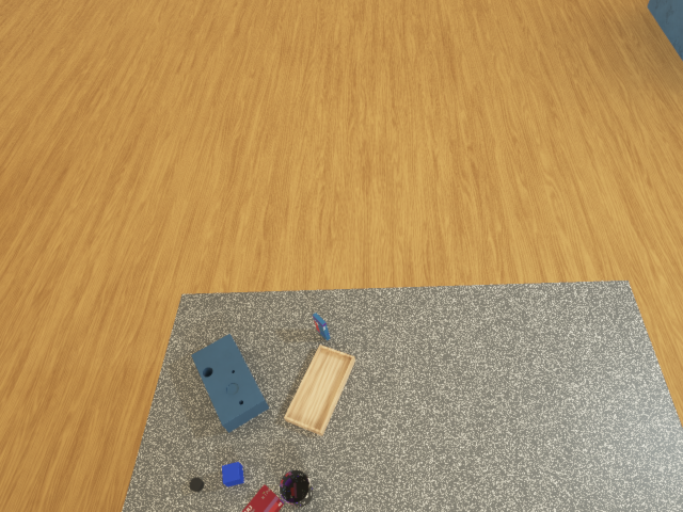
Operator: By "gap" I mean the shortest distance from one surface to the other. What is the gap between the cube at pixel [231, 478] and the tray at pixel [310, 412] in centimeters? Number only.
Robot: 12
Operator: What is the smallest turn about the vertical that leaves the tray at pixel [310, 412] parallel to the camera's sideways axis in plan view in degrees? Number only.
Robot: 67
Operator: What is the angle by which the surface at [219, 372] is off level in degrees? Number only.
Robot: 0
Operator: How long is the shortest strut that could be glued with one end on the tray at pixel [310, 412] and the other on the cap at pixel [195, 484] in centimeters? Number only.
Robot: 19
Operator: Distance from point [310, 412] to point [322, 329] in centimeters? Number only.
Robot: 17
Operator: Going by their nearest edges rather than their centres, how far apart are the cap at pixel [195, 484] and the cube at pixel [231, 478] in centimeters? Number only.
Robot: 5
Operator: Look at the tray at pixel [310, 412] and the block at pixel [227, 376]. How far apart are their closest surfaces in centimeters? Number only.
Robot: 4
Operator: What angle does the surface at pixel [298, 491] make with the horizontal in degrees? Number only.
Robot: 0
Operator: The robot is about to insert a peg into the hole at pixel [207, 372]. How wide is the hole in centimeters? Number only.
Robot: 2
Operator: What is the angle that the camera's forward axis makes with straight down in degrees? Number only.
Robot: 38
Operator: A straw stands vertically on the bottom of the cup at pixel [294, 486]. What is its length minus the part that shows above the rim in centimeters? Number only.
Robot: 5
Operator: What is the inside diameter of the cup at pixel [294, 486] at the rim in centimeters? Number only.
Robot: 5
